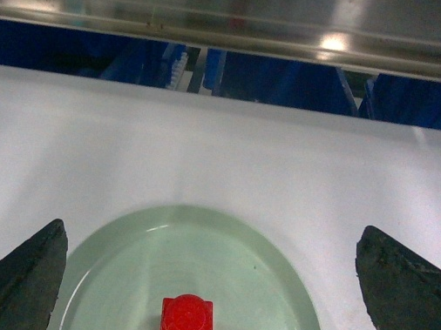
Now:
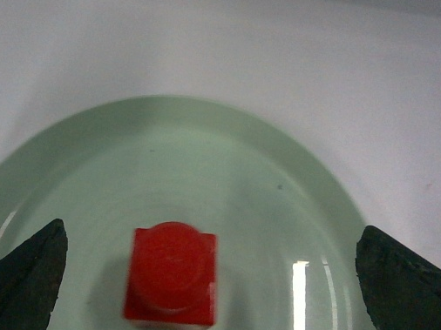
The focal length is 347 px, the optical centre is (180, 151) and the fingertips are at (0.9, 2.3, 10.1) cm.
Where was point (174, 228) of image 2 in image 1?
[189, 298]
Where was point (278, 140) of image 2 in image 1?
[253, 235]
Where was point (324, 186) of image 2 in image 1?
[284, 267]
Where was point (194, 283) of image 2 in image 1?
out of view
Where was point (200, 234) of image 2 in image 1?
[204, 301]
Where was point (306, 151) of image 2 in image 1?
[272, 243]
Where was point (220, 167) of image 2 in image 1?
[215, 253]
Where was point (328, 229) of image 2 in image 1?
[286, 297]
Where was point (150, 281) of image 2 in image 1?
[176, 329]
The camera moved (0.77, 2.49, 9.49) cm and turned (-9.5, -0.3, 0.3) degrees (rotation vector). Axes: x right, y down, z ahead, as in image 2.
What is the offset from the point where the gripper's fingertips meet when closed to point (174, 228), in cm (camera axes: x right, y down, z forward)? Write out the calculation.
Match in image 1: (189, 298)
Lens distortion: small
With the camera's turn undone = (189, 298) rotated by (9.5, 0.3, -0.3) degrees = (191, 234)
Parallax in x = 191 - 174 = 17 px
Pixels from centre = 191 - 180 = 11 px
Depth = (focal length × move right - pixels from centre × move ahead) / parallax = (347 × 0.77 - 11 × 9.49) / 17 = (267.19 - 104.39) / 17 = 162.8 / 17 = 9.6 cm
Right of the camera = (x - centre x) × depth / focal length = (174 - 180) × 9.6 / 347 = -0.2 cm
Down from the camera = (y - centre y) × depth / focal length = (228 - 151) × 9.6 / 347 = 2.1 cm
From the fingertips = (right, down, depth) - fingertips = (-0.2, 2.1, 9.6) - (0.9, 2.3, 10.1) = (-1.1, -0.2, -0.5) cm
Between the fingers? yes
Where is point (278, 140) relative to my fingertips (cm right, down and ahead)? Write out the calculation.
Match in image 1: (253, 235)
Lens distortion: small
With the camera's turn undone = (253, 235) rotated by (9.5, 0.3, -0.3) degrees = (253, 176)
Parallax in y = 176 - 140 = 36 px
Pixels from centre = 176 - 151 = 25 px
Depth = (focal length × move down - pixels from centre × move ahead) / parallax = (347 × 2.49 - 25 × 9.49) / 36 = (864.03 - 237.25) / 36 = 626.78 / 36 = 17.4 cm
Right of the camera = (x - centre x) × depth / focal length = (278 - 180) × 17.4 / 347 = 4.9 cm
Down from the camera = (y - centre y) × depth / focal length = (140 - 151) × 17.4 / 347 = -0.6 cm
From the fingertips = (right, down, depth) - fingertips = (4.9, -0.6, 17.4) - (0.9, 2.3, 10.1) = (4.0, -2.9, 7.3) cm
Between the fingers? no
